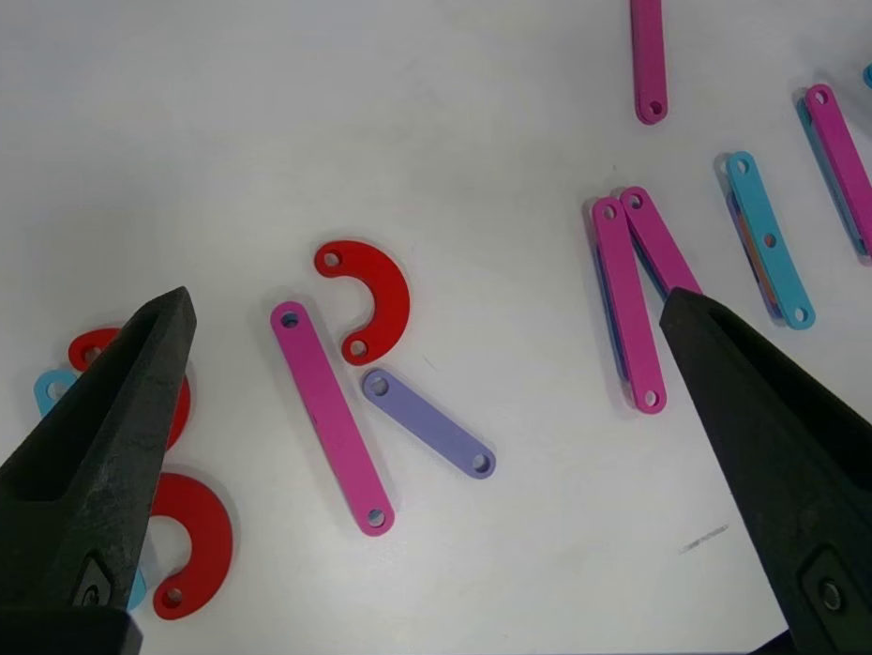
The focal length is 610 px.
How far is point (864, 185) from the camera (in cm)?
39.8
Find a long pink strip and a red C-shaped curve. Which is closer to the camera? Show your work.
Long pink strip: at (614, 245), depth: about 35.8 cm
Red C-shaped curve: at (186, 500), depth: about 30.2 cm
Depths: 30.2 < 35.8
Answer: red C-shaped curve
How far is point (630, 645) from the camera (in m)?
0.345
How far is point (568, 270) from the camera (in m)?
0.361
